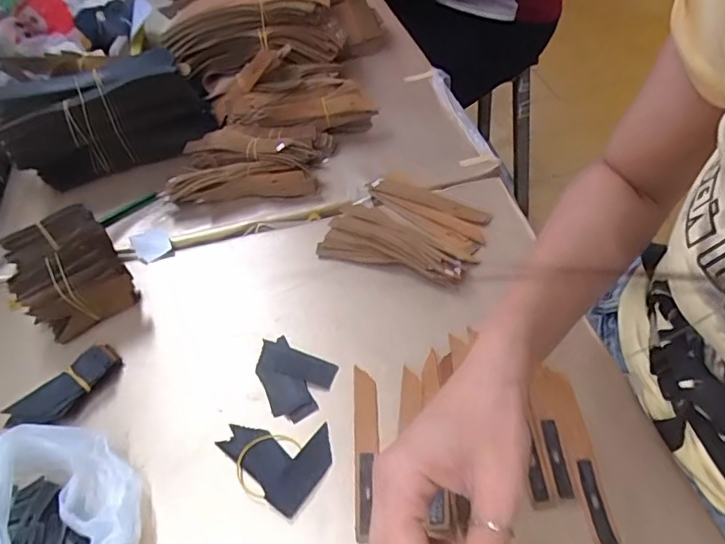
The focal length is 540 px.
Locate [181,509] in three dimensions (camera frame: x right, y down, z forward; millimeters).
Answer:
(-122, 159, 364)

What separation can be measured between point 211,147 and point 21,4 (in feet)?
1.354

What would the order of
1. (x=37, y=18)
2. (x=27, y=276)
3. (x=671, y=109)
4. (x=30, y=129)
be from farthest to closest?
(x=37, y=18), (x=30, y=129), (x=27, y=276), (x=671, y=109)

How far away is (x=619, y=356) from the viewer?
1.452ft

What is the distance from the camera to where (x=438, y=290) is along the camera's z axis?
46.7 cm

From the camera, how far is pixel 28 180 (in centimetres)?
56.9

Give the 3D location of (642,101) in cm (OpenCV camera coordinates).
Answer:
(17.8, -10.9, 34.6)

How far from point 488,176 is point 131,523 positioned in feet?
1.436

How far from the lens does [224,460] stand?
15.20 inches

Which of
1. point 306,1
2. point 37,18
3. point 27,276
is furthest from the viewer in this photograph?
point 37,18

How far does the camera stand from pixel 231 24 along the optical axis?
26.36 inches

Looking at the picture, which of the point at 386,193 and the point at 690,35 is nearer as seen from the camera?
the point at 690,35

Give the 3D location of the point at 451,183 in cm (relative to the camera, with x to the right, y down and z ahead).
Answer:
(9.1, -9.1, 55.9)

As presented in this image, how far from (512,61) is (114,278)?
2.812 ft

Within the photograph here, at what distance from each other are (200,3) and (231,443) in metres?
0.555

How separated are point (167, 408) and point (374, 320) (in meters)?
0.178

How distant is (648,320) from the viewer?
16.51 inches

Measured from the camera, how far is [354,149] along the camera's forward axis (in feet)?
2.001

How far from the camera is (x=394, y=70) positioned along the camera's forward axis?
2.355 feet

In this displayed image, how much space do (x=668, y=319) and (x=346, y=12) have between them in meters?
0.552

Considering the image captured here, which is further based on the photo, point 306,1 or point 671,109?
point 306,1

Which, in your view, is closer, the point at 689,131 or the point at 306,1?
the point at 689,131

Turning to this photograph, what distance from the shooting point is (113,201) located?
615mm
